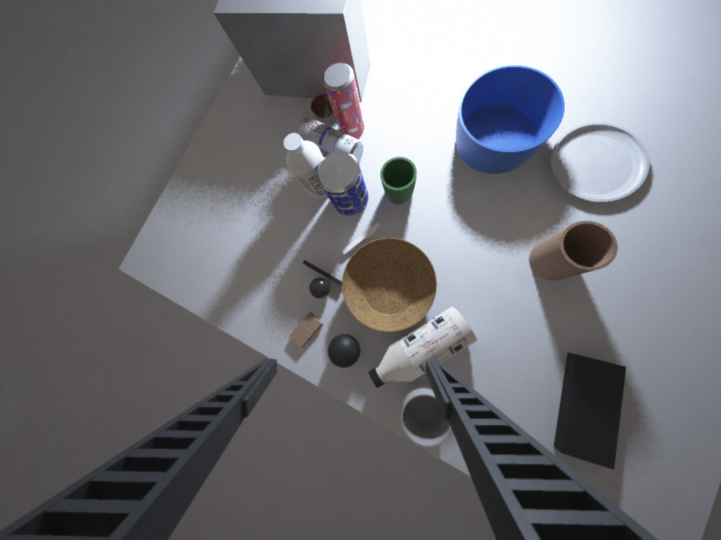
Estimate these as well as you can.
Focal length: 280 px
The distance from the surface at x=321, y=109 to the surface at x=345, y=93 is 16.0 centimeters.
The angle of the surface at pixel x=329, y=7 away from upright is 90°.
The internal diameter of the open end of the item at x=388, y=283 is 15.7 centimeters.
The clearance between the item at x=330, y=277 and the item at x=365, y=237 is 4.7 centimeters.
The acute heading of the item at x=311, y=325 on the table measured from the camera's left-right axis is 49°.
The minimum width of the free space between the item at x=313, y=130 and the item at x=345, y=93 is 0.7 centimeters.
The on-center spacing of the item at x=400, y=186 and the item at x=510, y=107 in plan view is 20.5 centimeters.
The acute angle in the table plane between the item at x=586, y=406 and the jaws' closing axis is 76°.
